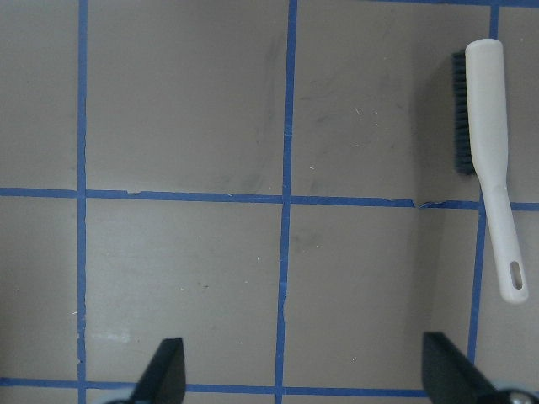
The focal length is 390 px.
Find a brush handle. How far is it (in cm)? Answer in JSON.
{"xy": [508, 257], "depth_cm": 39.3}
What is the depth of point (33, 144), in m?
0.458
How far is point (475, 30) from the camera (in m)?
0.449
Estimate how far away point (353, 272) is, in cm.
47.4
